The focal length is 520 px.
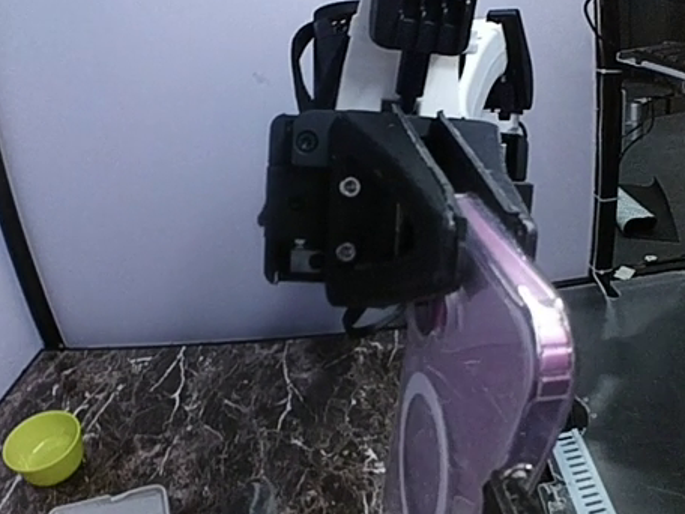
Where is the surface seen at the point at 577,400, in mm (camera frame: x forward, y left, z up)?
(568, -284, -178)

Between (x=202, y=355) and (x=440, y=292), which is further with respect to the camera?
(x=202, y=355)

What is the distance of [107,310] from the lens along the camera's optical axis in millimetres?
891

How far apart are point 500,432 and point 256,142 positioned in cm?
70.6

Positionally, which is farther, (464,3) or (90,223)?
(90,223)

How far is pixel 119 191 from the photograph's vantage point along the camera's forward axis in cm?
79.1

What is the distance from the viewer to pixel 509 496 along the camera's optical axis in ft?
0.27

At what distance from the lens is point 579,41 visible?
0.65 meters

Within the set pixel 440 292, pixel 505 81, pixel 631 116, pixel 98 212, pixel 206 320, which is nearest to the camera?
pixel 440 292

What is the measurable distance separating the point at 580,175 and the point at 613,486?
1.590ft

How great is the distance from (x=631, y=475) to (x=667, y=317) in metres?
0.33

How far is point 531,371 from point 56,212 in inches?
35.93

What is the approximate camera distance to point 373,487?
0.51 metres

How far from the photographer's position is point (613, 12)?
2.006 ft

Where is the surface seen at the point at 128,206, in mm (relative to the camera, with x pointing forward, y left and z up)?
(801, 355, 80)

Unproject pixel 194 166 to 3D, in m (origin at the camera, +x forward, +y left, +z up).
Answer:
(0.767, 0.230, 0.138)

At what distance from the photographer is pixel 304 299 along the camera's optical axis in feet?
2.75

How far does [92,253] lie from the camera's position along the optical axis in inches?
33.21

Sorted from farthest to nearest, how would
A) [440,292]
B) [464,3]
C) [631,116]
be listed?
[631,116] → [464,3] → [440,292]

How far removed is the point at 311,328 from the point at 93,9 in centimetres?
62.4

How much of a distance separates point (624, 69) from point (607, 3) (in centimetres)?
10.1

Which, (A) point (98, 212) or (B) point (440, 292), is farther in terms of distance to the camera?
(A) point (98, 212)

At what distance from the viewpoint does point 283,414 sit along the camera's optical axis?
25.11 inches
